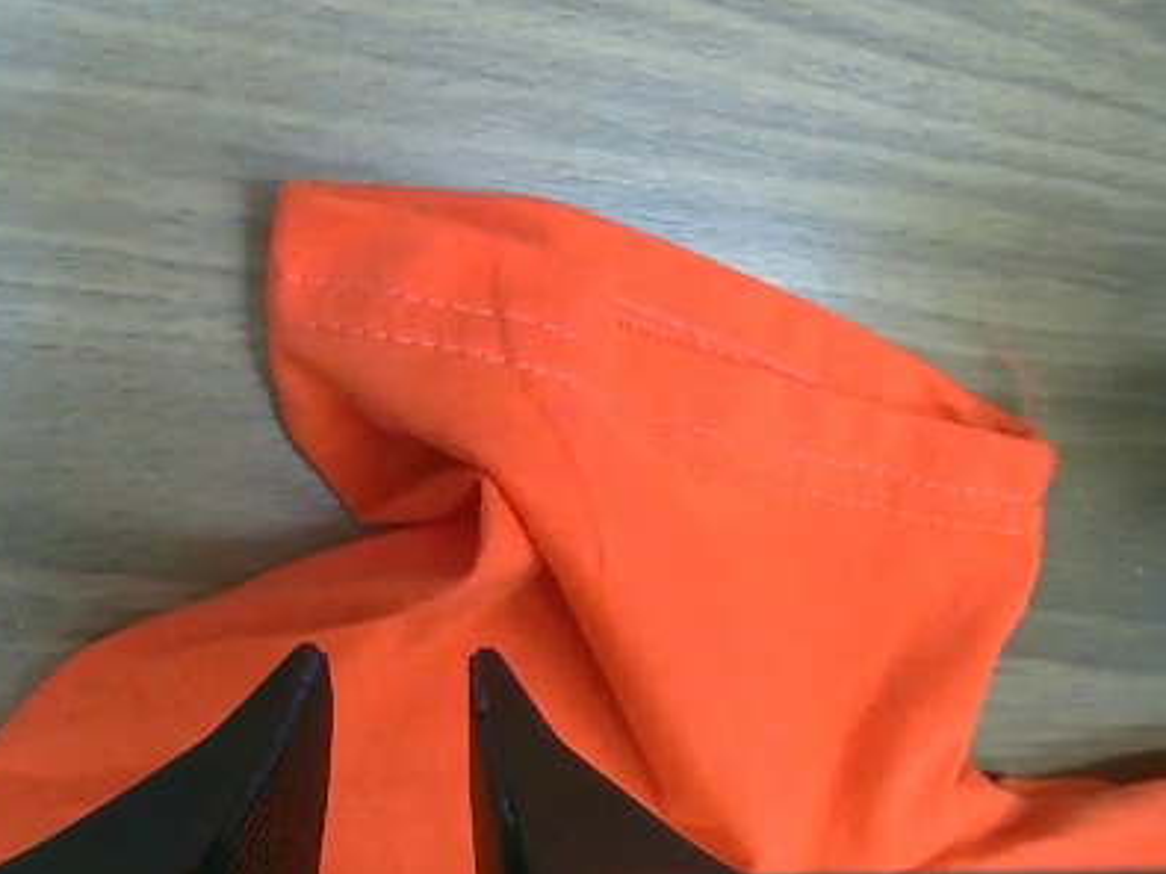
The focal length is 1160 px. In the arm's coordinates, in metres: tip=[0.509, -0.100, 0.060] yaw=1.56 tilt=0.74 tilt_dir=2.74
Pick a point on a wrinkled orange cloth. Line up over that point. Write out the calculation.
Wrinkled orange cloth: at (733, 527)
Going straight down, the gripper lands at: (343, 617)
Error right in the picture ≈ 0.069 m
Error up in the picture ≈ 0.008 m
Picture right, in the arm's axes = (cos(yaw), sin(yaw)) = (cos(1.56), sin(1.56)) = (0.011, 1.000)
Picture up, in the arm's axes = (-sin(yaw), cos(yaw)) = (-1.000, 0.011)
Move = error right × picture right + error up × picture up = 0.069 × (0.011, 1.000) + 0.008 × (-1.000, 0.011) = (-0.007, 0.069) m
Target = tip + move = (0.509, -0.100) + (-0.007, 0.069) = (0.502, -0.031) m
Length of the move = √((-0.007)² + 0.069²) = 0.069 m
Lined up already (within 0.02 m)? 0.069 ≥ 0.02, so no
